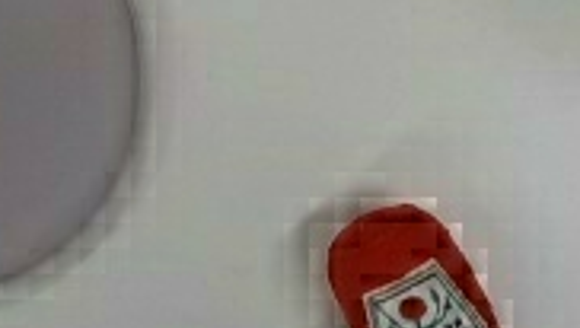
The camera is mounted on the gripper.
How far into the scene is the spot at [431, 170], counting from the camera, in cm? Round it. ~54 centimetres
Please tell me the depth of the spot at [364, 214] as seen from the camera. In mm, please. ~535 millimetres
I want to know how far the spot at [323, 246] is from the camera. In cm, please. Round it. ~53 centimetres
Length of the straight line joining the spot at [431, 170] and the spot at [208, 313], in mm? ~145 millimetres
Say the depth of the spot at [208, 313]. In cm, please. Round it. ~53 centimetres
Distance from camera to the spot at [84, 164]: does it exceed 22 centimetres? yes
